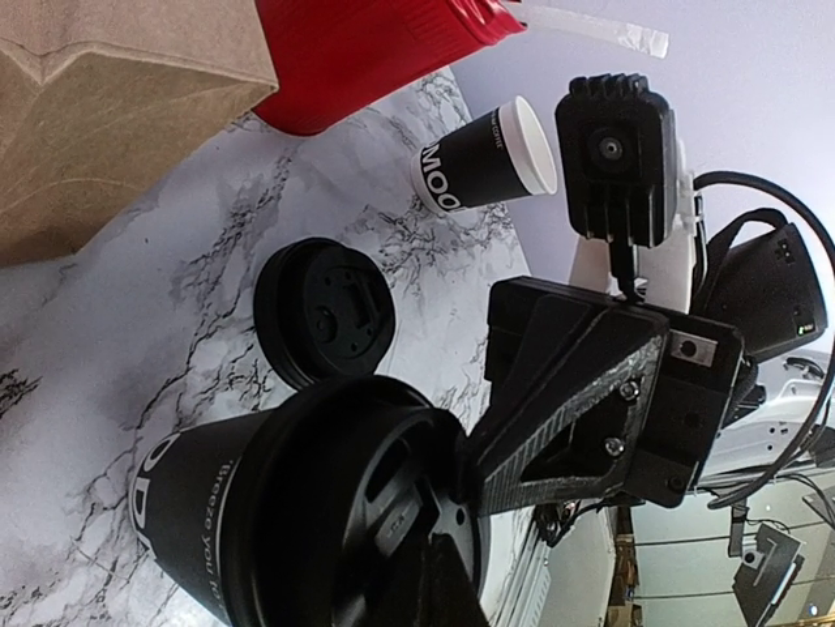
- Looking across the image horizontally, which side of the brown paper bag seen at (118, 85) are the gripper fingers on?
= right
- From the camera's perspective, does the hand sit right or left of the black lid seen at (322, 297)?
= right
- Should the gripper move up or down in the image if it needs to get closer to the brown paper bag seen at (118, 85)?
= up
